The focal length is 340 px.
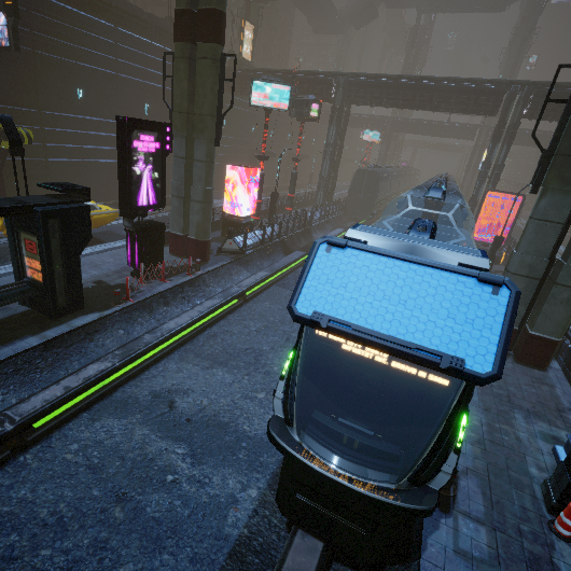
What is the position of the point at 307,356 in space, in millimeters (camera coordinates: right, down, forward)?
(343, 1161, 5678)

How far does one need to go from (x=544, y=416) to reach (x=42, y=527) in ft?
39.9

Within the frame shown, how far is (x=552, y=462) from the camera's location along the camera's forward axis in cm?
828

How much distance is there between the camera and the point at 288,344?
13.2 m

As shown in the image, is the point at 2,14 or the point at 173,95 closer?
the point at 173,95

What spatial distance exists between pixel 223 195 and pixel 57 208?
28942 millimetres

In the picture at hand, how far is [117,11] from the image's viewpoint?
23.9 metres

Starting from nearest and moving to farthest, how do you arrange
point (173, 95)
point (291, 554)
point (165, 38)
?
point (291, 554) → point (173, 95) → point (165, 38)

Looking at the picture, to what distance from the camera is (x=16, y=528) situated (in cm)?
588

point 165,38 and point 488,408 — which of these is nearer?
point 488,408

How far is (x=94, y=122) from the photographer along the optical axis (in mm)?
23810

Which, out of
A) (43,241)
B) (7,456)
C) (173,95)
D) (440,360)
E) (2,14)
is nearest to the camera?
(440,360)

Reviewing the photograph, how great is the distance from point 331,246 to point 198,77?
12661 millimetres

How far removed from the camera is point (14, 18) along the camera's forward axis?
15.8 m

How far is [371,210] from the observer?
114 ft

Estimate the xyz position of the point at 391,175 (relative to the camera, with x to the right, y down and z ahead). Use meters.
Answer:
(12.99, -13.67, 43.92)

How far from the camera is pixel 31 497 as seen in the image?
21.1ft

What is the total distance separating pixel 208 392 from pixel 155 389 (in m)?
1.52

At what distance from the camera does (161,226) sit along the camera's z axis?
1400 cm

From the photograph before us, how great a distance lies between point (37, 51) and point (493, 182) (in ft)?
109

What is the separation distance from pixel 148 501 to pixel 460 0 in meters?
71.9

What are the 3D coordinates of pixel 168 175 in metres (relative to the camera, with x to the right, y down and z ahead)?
(-11.24, -10.52, 32.32)

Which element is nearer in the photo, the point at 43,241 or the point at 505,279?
the point at 505,279
